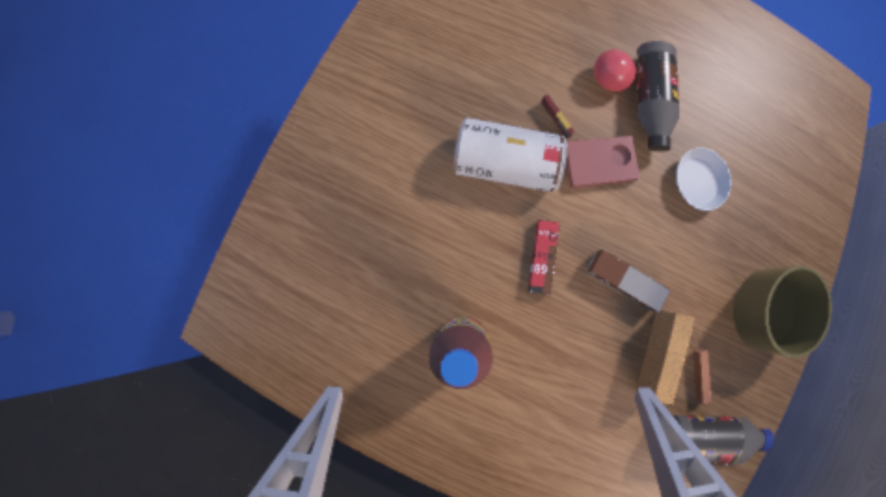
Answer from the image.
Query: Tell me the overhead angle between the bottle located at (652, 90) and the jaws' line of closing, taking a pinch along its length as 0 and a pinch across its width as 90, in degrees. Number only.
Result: 85
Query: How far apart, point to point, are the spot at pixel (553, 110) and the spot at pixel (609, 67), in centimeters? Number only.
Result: 8.8
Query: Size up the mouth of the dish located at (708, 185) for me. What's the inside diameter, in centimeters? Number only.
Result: 7.8
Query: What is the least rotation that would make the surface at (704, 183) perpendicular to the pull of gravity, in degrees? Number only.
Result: 0
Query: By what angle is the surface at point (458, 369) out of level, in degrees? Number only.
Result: 0
